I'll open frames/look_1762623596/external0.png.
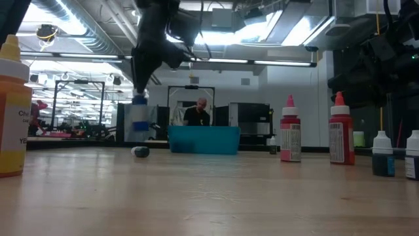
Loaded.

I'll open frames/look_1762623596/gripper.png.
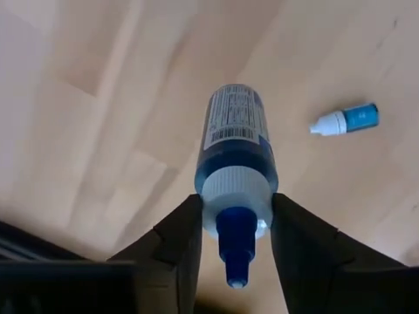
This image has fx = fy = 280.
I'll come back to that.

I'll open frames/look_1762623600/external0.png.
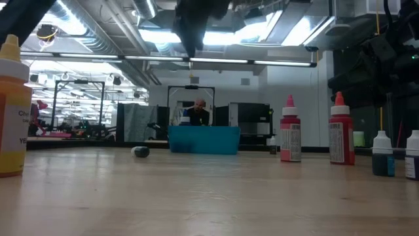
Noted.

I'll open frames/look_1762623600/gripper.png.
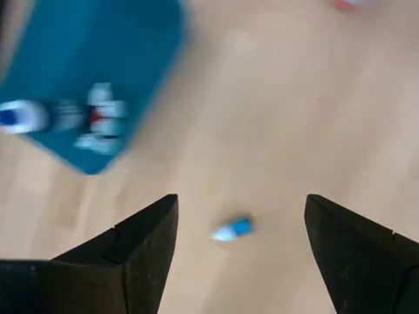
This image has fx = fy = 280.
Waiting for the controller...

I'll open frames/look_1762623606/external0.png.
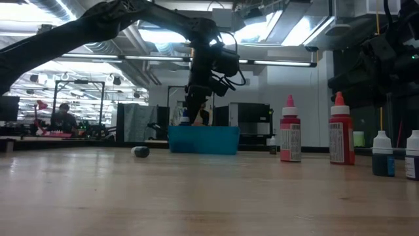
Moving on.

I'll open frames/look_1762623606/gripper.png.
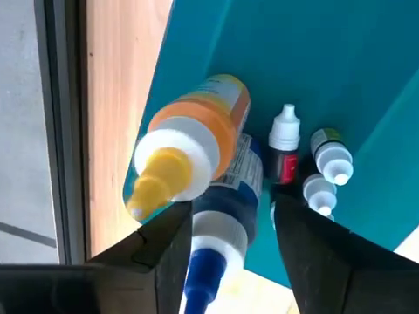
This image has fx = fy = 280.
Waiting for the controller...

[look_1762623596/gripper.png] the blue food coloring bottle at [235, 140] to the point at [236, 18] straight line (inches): 4.9
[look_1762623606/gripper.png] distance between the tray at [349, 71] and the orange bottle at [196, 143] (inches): 4.4
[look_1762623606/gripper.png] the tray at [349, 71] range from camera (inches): 6.1
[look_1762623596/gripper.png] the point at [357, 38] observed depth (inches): 7.9
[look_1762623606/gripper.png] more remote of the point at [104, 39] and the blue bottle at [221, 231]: point at [104, 39]
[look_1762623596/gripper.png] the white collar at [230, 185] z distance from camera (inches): 4.0
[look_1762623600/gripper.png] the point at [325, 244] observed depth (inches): 3.5
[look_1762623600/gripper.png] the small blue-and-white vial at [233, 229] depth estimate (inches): 12.4
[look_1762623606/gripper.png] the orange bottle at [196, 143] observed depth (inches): 3.6
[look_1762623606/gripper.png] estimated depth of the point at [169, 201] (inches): 3.5
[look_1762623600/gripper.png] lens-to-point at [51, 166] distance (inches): 13.3
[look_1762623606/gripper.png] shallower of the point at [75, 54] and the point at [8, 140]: point at [75, 54]
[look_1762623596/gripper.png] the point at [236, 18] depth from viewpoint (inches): 7.9
